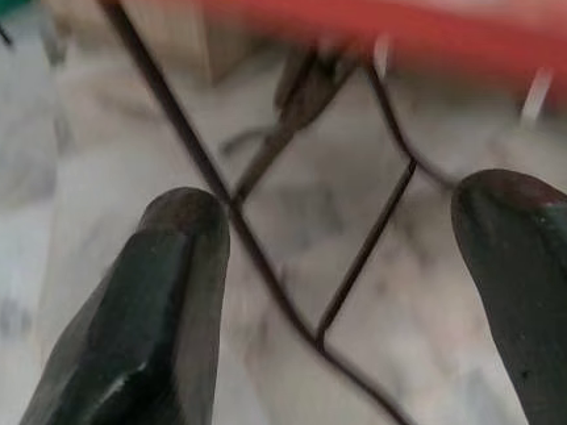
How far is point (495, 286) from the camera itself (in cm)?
8.6

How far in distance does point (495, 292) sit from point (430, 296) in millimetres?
756

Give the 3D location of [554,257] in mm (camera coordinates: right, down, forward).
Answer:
(35, 6, 67)

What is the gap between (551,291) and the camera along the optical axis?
69mm

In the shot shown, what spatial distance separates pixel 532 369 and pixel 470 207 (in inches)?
1.25

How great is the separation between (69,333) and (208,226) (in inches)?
1.06

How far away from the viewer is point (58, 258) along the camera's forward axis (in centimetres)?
87.8

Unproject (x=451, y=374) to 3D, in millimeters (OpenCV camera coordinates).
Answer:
(244, 235, 761)

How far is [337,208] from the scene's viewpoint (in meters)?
0.879

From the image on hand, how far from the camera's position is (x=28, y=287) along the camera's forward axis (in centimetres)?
86.3

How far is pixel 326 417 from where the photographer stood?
741 mm

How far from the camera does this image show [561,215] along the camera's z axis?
7.1 centimetres

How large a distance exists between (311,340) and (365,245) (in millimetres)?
173

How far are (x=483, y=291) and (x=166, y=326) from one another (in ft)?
0.192

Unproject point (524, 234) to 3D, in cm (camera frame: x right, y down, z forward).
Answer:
(3.4, 0.3, 7.4)

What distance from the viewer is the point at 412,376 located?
29.92 inches

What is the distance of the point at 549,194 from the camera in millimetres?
79
